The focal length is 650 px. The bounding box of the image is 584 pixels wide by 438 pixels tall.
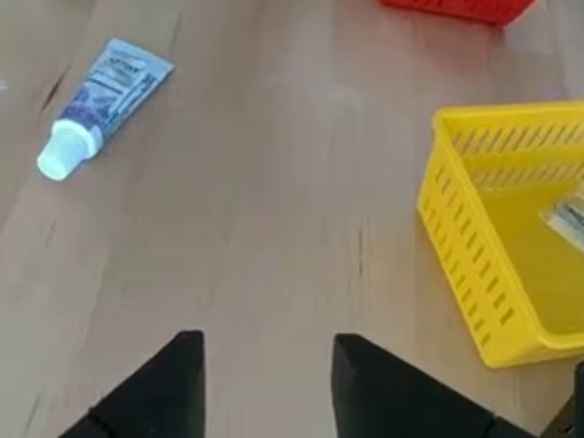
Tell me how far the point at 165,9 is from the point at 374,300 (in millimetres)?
210

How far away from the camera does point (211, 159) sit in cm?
32.5

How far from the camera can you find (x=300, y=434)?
0.842 ft

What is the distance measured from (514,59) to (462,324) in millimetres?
202

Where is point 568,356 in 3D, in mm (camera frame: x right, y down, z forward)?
(125, 63, 308)

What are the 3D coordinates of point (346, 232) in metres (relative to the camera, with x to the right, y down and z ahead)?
(0.025, 0.007, 0.320)

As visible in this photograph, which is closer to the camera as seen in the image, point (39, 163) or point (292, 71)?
point (39, 163)

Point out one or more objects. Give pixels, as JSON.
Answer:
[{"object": "yellow slotted basket", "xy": [518, 276]}]

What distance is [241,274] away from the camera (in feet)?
0.96

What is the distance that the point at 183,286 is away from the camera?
0.28 m

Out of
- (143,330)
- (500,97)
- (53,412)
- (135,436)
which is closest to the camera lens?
(135,436)

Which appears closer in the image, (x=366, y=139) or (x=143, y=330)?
(x=143, y=330)

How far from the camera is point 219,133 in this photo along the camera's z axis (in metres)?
0.34

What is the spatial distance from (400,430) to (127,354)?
7.78 inches

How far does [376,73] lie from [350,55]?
0.063 feet

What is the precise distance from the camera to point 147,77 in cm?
33.6

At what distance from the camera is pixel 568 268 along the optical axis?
0.34 metres

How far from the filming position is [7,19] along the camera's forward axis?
1.134 ft
